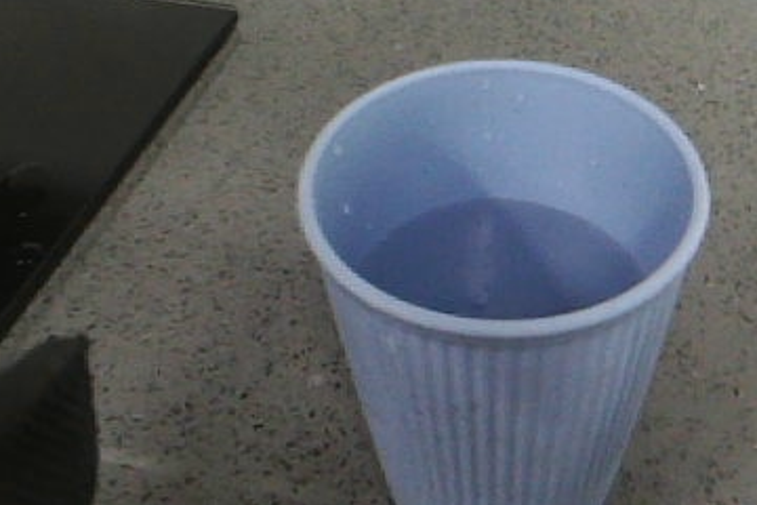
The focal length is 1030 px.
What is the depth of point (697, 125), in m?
0.393
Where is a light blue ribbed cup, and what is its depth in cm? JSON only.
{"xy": [501, 419], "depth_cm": 19.5}
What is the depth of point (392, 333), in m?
0.185
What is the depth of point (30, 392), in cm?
9.7
